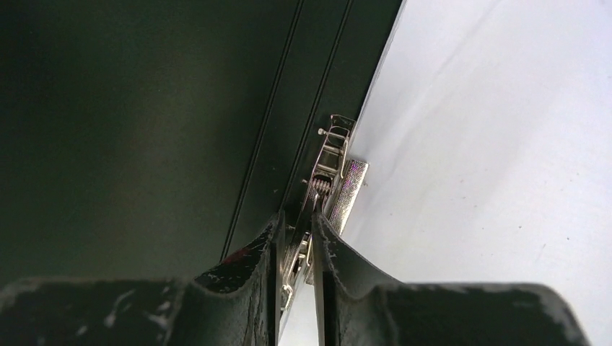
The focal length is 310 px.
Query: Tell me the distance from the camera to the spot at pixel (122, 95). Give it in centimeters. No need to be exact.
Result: 13
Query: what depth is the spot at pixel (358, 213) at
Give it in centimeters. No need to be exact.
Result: 16
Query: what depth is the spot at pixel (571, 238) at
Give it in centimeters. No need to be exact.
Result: 18
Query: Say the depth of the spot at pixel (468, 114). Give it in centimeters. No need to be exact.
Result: 15
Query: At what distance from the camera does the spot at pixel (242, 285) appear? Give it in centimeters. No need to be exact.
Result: 7
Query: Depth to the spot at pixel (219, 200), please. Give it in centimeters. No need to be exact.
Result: 15
